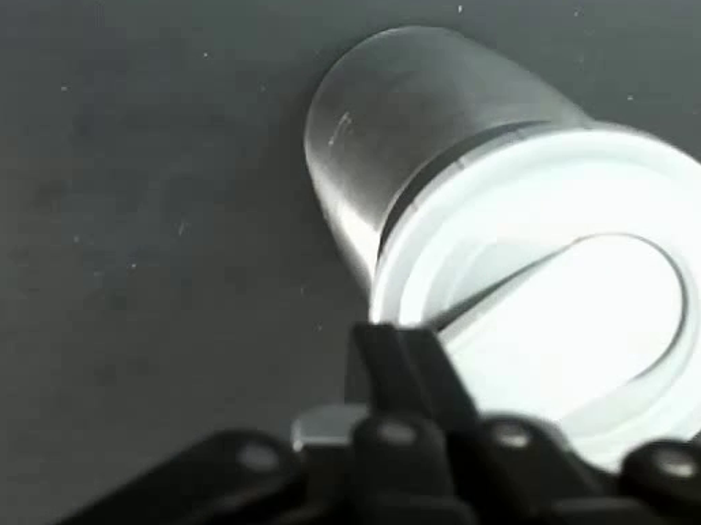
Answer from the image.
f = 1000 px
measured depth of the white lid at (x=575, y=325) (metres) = 0.234
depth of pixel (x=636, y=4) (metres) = 0.463
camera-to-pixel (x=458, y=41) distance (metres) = 0.420
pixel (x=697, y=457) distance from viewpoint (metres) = 0.127
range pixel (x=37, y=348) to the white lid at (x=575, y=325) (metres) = 0.325
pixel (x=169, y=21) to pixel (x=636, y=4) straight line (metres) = 0.206
